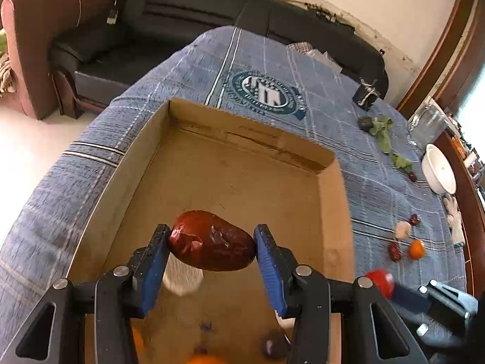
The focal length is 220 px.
the wrinkled dark red date seen at column 205, row 241 z-depth:
9.7 cm.
the cardboard box seen at column 195, row 156 camera range:
21.8 cm.
the wrinkled dark red date seen at column 205, row 241 measured width:
2.7 cm.
